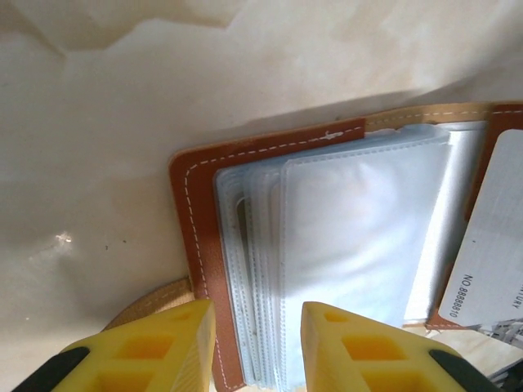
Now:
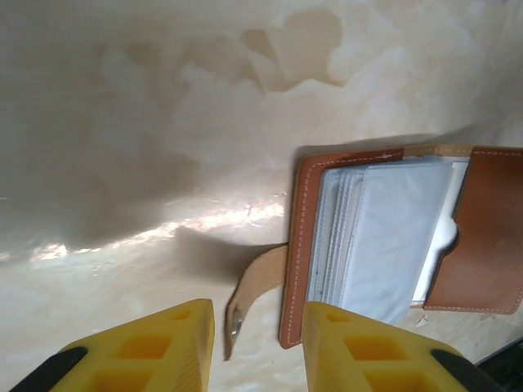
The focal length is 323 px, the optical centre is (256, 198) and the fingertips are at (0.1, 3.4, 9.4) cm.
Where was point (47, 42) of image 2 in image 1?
out of view
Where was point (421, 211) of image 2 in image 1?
[398, 214]
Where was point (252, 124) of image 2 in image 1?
[57, 113]
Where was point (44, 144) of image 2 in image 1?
out of view
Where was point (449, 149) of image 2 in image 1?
[450, 112]
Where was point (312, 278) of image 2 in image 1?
[238, 317]
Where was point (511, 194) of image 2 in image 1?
out of view
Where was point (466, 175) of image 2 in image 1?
[479, 151]
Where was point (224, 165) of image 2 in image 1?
[29, 187]
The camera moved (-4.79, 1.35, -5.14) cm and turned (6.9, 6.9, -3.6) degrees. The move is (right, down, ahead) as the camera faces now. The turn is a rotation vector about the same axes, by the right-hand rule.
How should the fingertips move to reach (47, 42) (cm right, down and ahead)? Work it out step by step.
In image 1: out of view, so can't triangulate
Depth by eye ≈ 8.2 cm
Right of the camera = (x − centre x) × depth / focal length = (47 − 256) × 8.2 / 323 = -5.3 cm
Down from the camera = (y − centre y) × depth / focal length = (42 − 198) × 8.2 / 323 = -4.0 cm
From the fingertips = (right, down, depth) − fingertips = (-5.3, -4.0, 8.2) − (0.1, 3.4, 9.4) = (-5.4, -7.4, -1.2) cm
Is that point where the fingertips would close? no
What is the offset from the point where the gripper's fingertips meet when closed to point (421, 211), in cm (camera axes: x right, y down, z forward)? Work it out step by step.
In image 1: (398, 214)
Lens distortion: small
With the camera's turn undone = (398, 214) rotated by (-6.9, -6.9, 3.6) degrees = (353, 259)
Parallax in x = 353 − 421 = -68 px
Pixels from centre = 353 − 256 = 97 px
Depth = (focal length × move right − pixels from centre × move ahead) / parallax = (323 × (-4.79) − 97 × (-5.14)) / (-68) = (-1547.17 − (-498.58)) / (-68) = -1048.59 / (-68) = 15.4 cm
Right of the camera = (x − centre x) × depth / focal length = (421 − 256) × 15.4 / 323 = 7.9 cm
Down from the camera = (y − centre y) × depth / focal length = (211 − 198) × 15.4 / 323 = 0.6 cm
From the fingertips = (right, down, depth) − fingertips = (7.9, 0.6, 15.4) − (0.1, 3.4, 9.4) = (7.8, -2.8, 6.0) cm
Is that point where the fingertips would close? no
